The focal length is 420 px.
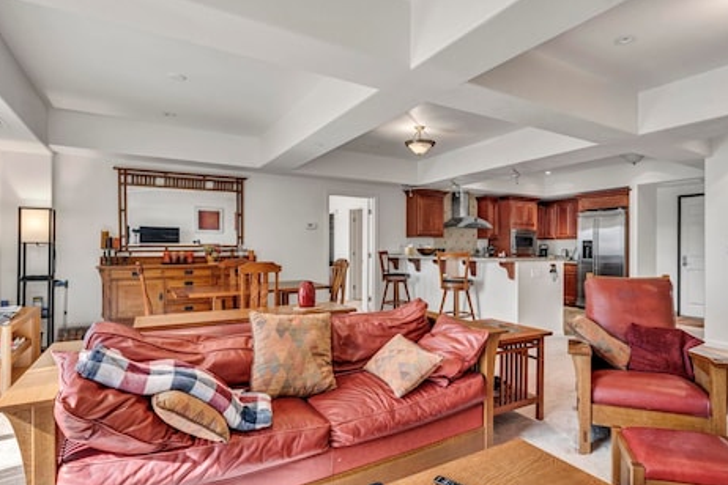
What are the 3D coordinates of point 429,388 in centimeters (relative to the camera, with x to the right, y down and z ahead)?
(36, 79, 223)

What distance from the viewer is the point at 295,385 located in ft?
7.27

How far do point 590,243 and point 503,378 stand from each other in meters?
5.49

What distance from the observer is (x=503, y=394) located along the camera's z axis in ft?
9.24

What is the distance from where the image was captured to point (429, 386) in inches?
88.4

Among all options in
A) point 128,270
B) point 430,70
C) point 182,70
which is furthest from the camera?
point 128,270

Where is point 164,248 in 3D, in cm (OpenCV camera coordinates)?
(-252, 8, 589)

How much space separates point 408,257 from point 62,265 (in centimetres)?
444

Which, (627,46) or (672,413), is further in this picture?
(627,46)

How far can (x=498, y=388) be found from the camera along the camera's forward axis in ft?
9.67

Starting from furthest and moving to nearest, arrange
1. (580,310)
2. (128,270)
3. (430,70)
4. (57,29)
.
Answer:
(580,310), (128,270), (57,29), (430,70)

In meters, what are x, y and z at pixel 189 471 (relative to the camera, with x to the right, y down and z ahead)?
(-0.62, 0.84, 1.61)

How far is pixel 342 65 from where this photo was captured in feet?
9.02

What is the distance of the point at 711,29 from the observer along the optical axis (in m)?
2.73

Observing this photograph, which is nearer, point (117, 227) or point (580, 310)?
point (117, 227)

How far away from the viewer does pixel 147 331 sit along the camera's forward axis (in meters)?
2.64

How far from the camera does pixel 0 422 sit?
127 inches

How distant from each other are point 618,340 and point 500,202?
6.08 meters

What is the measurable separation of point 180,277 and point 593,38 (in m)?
5.05

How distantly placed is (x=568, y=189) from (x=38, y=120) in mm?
7625

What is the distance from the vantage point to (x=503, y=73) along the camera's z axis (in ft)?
10.1

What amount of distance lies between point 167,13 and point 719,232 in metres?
5.73

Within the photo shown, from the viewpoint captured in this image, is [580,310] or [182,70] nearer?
[182,70]
